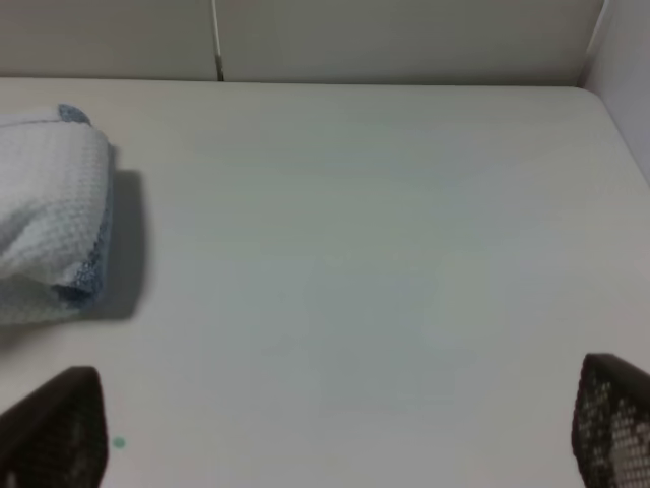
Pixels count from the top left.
How far back from the lens is the towel @ <47, 207>? Use cm.
42.4 centimeters
Checking: how far is the surface at <622, 31> from my camera right now? Use cm.
60.0 centimeters
Depth of the surface at <159, 322> from the viewer? Use cm.
44.5 centimeters
I want to know how far the surface at <472, 215> is from the camera. Use cm.
53.0 centimeters
Quick one: the surface at <198, 409> or the surface at <126, 260>, which is farther out from the camera?
the surface at <126, 260>
What's the z-distance of the surface at <395, 237> from the camera? Use cm.
50.9 centimeters
